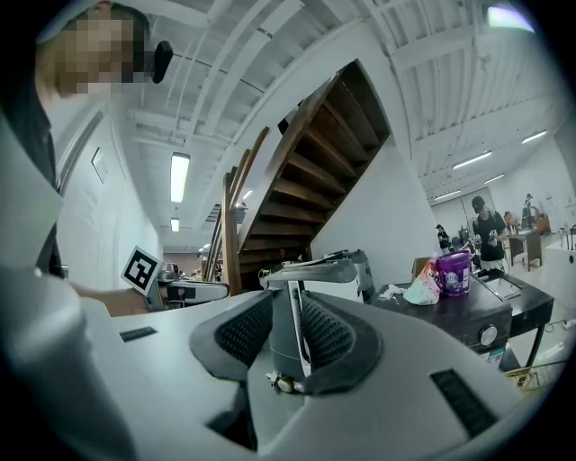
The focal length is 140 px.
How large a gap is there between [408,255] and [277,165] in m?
1.766

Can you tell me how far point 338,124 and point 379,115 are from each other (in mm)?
677

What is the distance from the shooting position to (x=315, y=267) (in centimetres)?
84.2

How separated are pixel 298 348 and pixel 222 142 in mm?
1871

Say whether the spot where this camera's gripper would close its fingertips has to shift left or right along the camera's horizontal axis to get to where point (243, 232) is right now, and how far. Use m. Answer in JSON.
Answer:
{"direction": "left", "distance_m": 0.487}

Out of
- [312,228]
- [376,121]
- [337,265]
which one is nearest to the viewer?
[337,265]

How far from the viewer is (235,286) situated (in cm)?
139.4

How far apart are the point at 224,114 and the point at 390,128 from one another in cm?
186.2

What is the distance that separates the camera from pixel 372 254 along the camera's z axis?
160.0 cm

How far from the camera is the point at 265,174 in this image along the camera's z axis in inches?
45.88

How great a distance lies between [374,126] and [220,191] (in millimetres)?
2518

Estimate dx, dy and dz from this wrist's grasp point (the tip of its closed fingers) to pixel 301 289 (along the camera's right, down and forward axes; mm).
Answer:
(82, 326, 668)

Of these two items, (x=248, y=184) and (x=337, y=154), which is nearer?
(x=337, y=154)

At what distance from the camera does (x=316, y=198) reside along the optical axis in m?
1.628

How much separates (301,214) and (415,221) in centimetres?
142.0

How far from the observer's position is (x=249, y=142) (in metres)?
1.262

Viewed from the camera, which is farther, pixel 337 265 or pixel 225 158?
pixel 225 158

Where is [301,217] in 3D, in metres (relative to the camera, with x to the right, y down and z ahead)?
(0.155, -0.115, 1.688)

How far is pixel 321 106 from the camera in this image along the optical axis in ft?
2.771

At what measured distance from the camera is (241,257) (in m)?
1.663

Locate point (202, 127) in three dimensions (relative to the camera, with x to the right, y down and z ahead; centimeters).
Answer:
(-76.0, -88.1, 92.9)

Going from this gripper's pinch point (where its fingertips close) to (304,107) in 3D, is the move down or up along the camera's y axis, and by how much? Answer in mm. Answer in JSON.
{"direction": "up", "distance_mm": 985}

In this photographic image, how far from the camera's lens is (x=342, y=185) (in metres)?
1.795

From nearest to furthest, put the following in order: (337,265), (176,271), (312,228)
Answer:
(176,271) < (337,265) < (312,228)

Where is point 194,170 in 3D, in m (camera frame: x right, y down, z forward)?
(-1.411, -0.843, 1.725)

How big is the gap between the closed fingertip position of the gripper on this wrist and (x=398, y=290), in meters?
0.848

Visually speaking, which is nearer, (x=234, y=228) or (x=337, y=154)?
(x=337, y=154)
